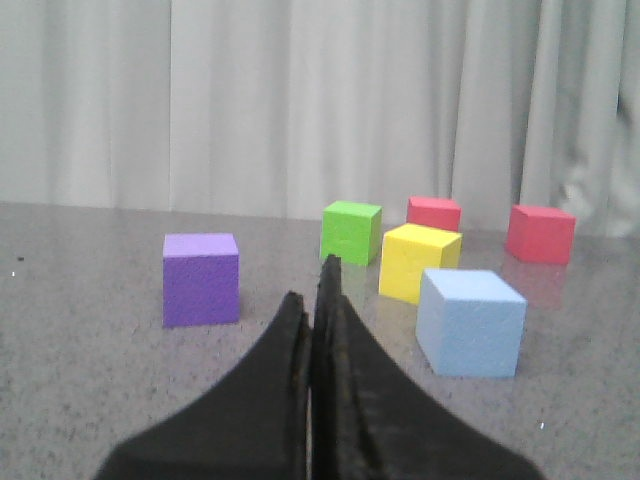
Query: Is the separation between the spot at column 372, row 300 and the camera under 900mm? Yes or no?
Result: Yes.
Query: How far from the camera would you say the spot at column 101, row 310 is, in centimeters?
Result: 41.9cm.
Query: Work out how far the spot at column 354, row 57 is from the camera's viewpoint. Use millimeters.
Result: 713mm.
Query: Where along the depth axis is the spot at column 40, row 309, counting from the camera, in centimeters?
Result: 41.3cm.
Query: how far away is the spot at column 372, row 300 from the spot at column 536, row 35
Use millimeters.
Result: 502mm.
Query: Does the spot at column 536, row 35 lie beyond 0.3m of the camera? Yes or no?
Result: Yes.
